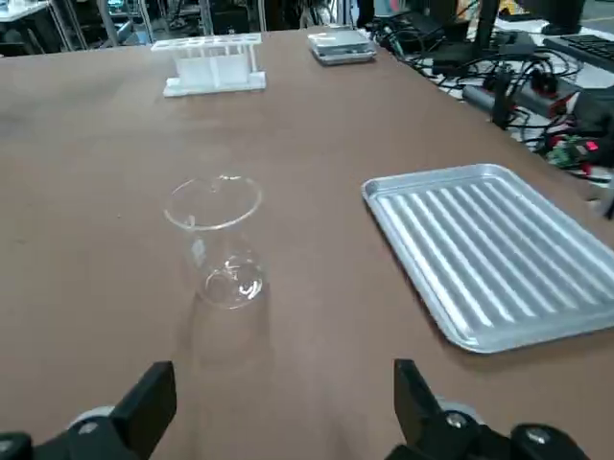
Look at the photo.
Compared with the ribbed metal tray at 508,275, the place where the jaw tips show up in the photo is lower.
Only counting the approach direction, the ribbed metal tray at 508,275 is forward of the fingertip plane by 7.8 inches.
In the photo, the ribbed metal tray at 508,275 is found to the right of the gripper.
